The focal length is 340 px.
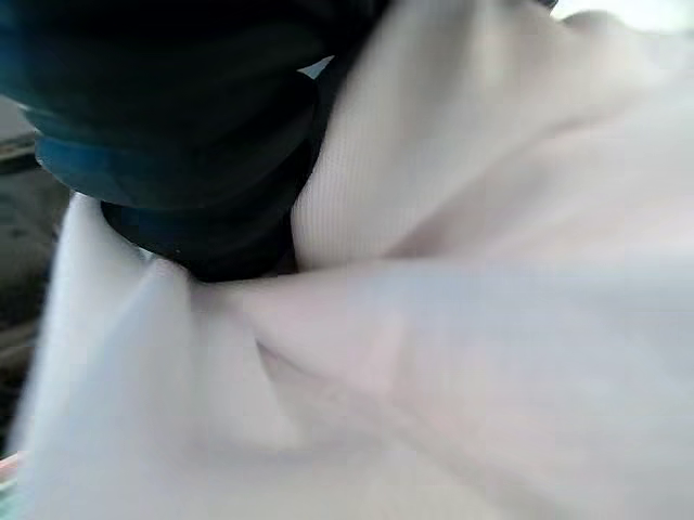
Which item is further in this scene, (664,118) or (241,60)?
(664,118)

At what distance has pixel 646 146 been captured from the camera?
8.0cm

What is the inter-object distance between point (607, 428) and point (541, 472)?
15 mm

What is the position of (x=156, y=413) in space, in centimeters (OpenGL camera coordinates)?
(-3.1, -2.4, -6.0)

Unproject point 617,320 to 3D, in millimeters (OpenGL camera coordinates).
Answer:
(57, -9, -68)

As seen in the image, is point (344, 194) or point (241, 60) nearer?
point (241, 60)

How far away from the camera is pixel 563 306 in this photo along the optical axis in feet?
0.226

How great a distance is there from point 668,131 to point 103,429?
5.46 inches

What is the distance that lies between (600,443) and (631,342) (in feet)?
0.067

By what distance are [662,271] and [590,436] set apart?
35 mm

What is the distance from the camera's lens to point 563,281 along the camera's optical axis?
0.228ft

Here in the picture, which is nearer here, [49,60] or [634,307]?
[49,60]

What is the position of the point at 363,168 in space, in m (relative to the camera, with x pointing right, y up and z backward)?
(0.006, 0.019, -0.061)

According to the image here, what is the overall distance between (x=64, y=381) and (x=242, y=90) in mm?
60

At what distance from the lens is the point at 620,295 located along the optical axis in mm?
68

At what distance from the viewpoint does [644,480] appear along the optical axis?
61mm

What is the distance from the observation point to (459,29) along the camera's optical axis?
0.061m

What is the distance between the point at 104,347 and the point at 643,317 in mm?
103

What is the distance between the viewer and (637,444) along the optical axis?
0.205 ft

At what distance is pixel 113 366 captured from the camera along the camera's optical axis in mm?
61

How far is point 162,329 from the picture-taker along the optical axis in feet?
0.205
